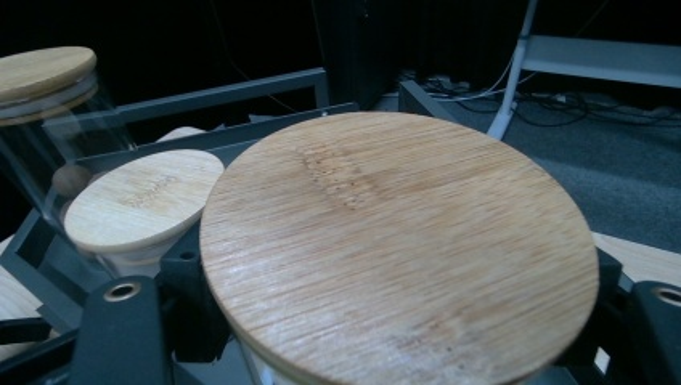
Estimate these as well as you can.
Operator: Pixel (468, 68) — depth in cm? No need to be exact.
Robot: 189
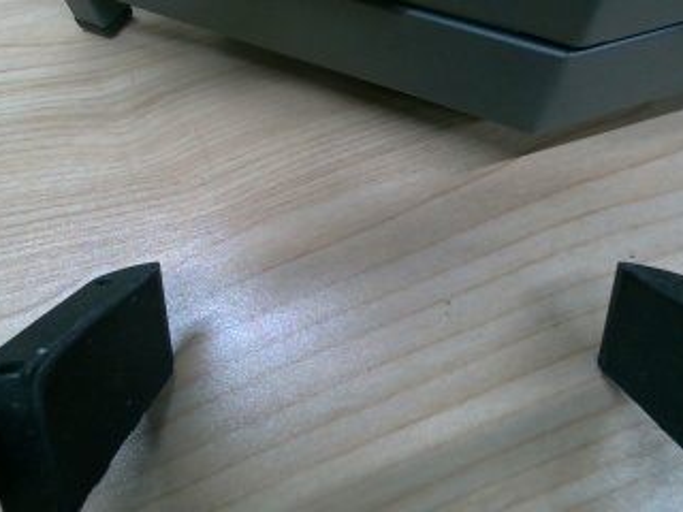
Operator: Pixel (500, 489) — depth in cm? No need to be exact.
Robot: 9
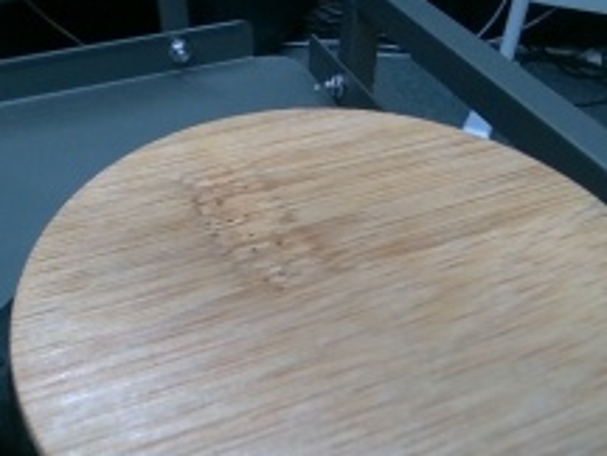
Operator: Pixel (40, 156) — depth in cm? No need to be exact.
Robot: 24
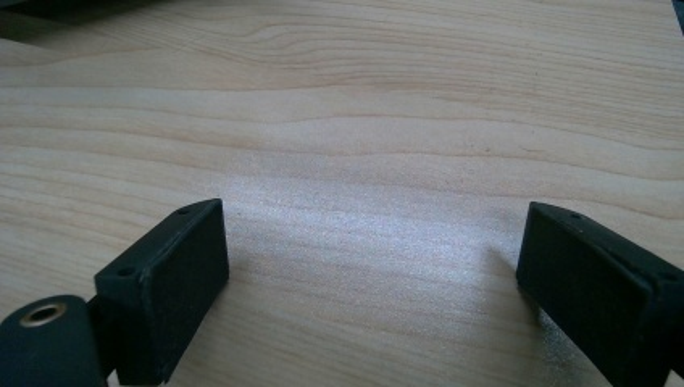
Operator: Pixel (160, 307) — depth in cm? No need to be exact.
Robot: 6
